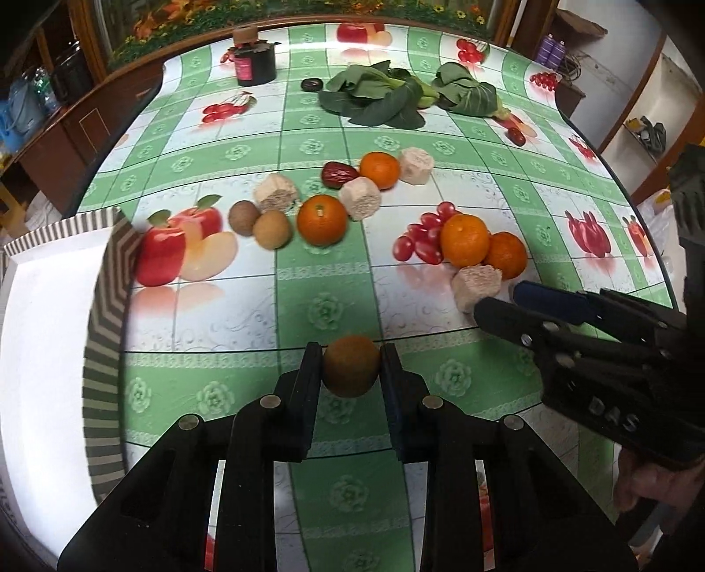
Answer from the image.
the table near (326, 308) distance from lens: 0.155 m
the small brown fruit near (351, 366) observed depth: 0.105 m
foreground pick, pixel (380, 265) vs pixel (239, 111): pixel (380, 265)
